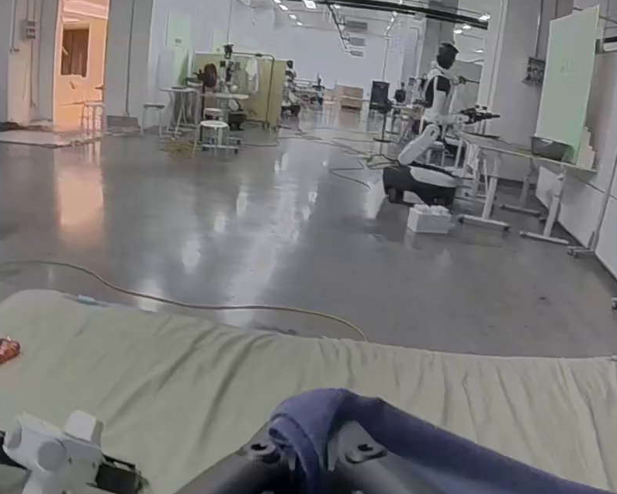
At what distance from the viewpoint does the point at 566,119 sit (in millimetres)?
3421

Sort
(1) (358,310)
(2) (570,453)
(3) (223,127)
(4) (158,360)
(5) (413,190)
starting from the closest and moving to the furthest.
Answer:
1. (2) (570,453)
2. (4) (158,360)
3. (1) (358,310)
4. (5) (413,190)
5. (3) (223,127)

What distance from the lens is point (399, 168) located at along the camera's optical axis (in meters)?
4.011

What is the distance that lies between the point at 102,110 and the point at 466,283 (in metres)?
6.045

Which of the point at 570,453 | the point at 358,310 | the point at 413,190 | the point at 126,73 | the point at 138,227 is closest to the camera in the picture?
the point at 570,453

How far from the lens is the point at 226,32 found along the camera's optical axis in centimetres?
667.1

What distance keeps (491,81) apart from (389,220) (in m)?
2.959

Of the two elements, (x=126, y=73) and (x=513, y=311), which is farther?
(x=126, y=73)

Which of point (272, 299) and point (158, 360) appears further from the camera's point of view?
point (272, 299)

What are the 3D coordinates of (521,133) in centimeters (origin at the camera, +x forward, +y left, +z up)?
(506.4, -271.2, 143.5)

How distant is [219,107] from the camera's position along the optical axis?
604.4cm

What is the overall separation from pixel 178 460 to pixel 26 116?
7292 mm

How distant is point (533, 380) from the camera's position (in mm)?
890

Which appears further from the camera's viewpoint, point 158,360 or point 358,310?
point 358,310

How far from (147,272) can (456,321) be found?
163.7 centimetres

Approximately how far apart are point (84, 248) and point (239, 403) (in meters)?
2.066

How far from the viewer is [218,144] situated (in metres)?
5.379

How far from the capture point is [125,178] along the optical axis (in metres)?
3.985

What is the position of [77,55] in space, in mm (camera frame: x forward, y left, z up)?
(6140, 3778, 3102)

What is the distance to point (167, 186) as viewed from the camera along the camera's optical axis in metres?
3.834

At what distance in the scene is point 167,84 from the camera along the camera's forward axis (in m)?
6.498

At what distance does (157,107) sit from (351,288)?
5.247 metres

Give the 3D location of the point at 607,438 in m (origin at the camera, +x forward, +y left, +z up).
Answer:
(0.702, -0.598, -0.389)
